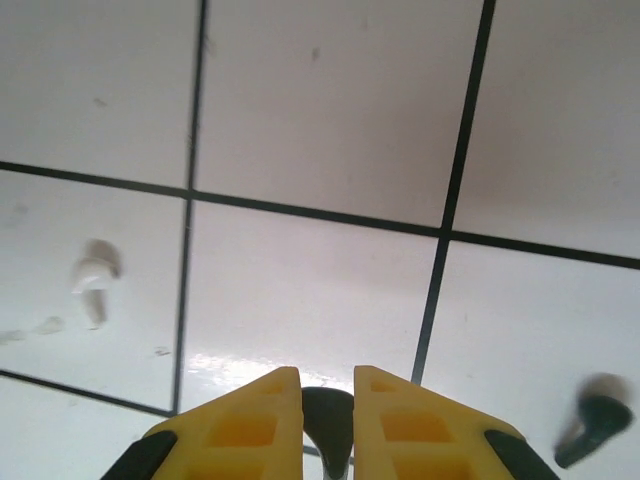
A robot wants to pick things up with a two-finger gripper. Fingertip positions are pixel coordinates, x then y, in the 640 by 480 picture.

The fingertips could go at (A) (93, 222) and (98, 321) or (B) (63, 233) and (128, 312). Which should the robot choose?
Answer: A

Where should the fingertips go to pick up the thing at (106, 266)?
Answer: [[89, 232], [101, 311]]

